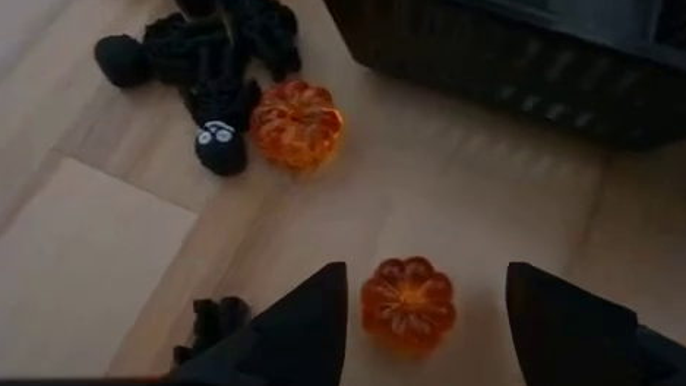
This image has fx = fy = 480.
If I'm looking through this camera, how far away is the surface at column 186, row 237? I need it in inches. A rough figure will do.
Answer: Approximately 5 in
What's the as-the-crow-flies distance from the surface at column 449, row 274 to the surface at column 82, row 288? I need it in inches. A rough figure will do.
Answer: Approximately 4 in
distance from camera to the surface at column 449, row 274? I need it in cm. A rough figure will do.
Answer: Approximately 12 cm
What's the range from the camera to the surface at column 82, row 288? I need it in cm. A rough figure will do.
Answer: Approximately 12 cm
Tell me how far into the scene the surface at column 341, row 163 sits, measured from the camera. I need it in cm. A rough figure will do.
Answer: Approximately 13 cm
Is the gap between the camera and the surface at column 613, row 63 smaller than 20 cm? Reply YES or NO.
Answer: YES
